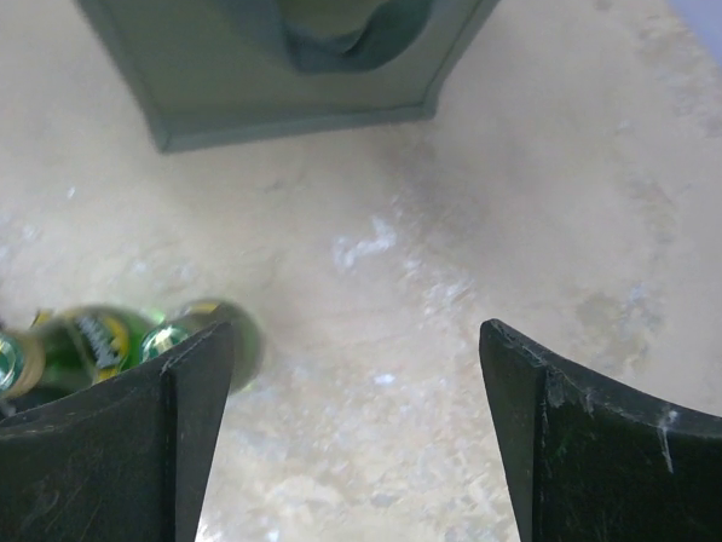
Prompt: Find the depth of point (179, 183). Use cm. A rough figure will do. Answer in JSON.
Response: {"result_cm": 40}

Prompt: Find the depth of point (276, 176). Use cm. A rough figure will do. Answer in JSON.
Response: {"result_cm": 41}

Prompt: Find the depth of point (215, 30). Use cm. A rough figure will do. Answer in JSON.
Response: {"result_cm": 28}

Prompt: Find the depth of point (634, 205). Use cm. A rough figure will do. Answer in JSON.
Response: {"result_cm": 47}

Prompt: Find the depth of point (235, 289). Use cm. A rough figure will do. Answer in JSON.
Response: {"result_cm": 39}

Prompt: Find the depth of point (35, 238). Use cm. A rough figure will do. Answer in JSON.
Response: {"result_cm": 37}

